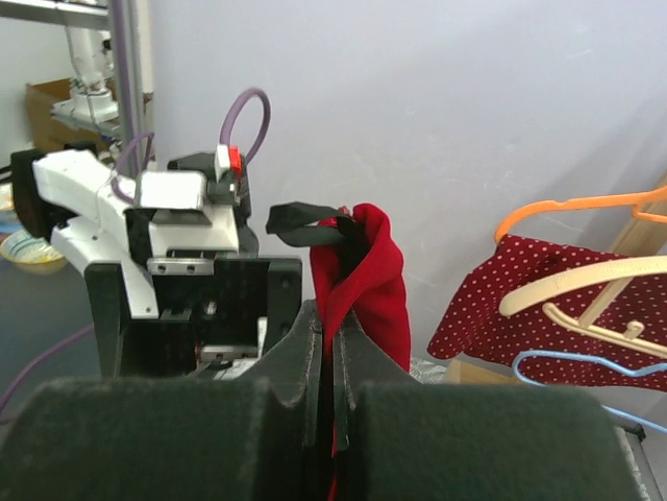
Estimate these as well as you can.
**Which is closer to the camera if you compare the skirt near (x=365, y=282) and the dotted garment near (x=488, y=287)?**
That's the skirt.

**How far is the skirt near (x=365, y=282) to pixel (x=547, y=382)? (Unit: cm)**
Just about 51 cm.

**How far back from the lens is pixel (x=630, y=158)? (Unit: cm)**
Depth: 56 cm.

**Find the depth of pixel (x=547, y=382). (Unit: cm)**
I'd estimate 52 cm.

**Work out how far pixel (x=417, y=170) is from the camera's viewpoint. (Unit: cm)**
I'd estimate 65 cm.

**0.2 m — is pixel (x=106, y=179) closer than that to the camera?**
no

